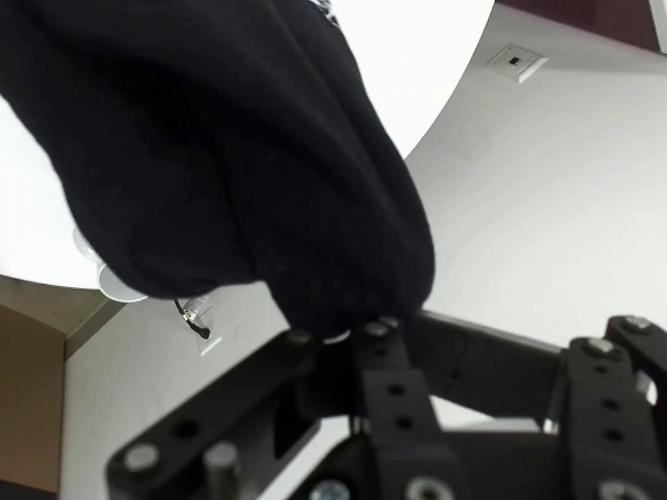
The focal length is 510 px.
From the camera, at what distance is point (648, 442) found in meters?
0.089

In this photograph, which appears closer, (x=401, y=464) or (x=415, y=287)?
(x=401, y=464)

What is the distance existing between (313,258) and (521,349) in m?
0.057

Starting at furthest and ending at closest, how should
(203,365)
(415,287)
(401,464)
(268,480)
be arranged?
(203,365) → (415,287) → (268,480) → (401,464)

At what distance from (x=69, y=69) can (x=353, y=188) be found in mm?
81

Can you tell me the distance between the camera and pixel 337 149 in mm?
127

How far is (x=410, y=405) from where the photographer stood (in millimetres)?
94

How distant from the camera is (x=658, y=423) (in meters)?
0.108

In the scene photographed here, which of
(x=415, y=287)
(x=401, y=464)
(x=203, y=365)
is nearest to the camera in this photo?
(x=401, y=464)

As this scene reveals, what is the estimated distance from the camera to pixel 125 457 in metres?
0.081

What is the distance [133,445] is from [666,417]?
103mm

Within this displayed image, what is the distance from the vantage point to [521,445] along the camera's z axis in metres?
0.091

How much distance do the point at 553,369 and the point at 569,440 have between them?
0.118 ft

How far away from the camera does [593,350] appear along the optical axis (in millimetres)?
125

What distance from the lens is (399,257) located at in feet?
0.450

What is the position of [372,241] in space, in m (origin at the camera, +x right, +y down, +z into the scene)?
(0.010, -0.002, 0.136)

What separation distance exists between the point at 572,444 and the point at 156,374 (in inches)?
49.83

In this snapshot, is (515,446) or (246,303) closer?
(515,446)

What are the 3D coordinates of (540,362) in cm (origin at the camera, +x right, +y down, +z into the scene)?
(4.8, 2.6, 12.3)

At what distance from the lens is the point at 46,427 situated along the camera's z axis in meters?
1.253

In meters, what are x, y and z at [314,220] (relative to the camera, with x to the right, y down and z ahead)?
(-0.005, -0.008, 0.138)

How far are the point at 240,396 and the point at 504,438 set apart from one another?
5.0cm
